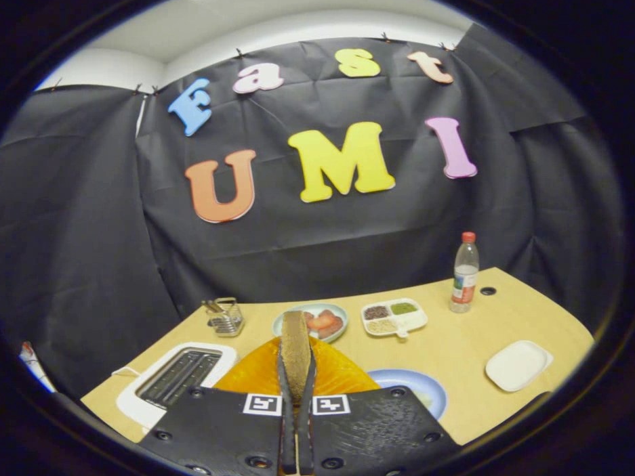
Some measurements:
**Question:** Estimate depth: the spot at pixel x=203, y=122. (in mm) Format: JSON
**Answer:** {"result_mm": 764}

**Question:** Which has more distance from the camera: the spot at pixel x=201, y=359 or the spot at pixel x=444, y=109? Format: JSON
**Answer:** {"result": "spot at pixel x=444, y=109"}

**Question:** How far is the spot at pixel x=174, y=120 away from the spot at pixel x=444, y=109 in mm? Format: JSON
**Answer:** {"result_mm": 1269}

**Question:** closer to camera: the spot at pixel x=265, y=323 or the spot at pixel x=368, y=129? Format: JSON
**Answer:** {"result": "spot at pixel x=265, y=323"}

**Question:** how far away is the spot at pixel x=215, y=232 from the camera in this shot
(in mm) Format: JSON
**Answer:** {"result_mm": 831}

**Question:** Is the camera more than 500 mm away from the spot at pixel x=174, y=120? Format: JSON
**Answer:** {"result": true}

